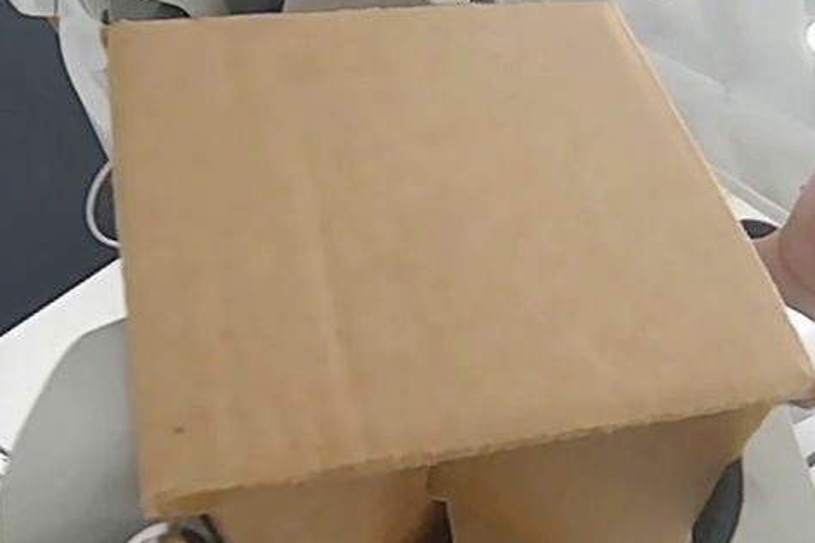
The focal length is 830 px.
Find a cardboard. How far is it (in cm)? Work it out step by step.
Pixel: (462, 332)
Edge pixels: (130, 365), (786, 316)
Size in pixels = √((786 - 130)² + (365 - 316)²) = 658 px
True size ≈ 7.3 cm
Distance = focal length · true size / size in pixels = 830 · 7.3 / 658 = 9.2 cm
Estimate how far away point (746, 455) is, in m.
0.107
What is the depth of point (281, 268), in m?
0.091
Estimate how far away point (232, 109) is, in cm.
10.4
